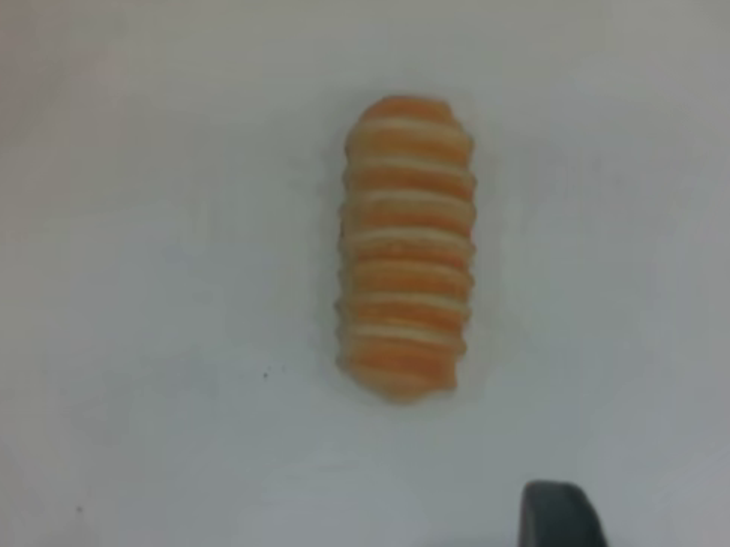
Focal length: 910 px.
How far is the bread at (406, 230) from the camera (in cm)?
43.3
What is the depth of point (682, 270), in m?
0.44
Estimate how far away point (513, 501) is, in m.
0.42
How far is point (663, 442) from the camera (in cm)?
42.3
